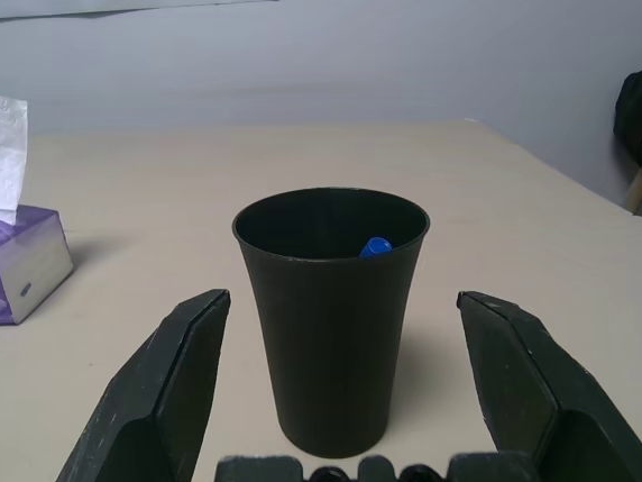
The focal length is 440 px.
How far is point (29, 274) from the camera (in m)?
0.348
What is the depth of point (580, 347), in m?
0.283
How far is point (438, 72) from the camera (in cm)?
128.9
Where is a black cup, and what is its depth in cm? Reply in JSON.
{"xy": [332, 315], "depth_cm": 17.2}
